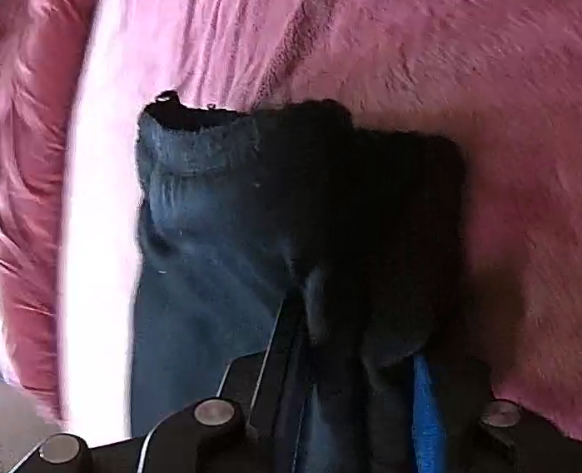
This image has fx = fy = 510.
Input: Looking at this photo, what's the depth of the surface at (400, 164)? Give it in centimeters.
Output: 12.0 centimeters.
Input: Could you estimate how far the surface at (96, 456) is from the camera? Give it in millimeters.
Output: 80 millimeters.
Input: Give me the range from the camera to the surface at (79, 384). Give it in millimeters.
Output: 732 millimeters.
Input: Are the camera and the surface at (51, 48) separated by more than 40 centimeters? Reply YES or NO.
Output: YES.
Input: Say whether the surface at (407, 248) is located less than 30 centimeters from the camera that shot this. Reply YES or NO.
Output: YES.
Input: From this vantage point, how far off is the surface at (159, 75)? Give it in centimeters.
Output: 34.9 centimeters.
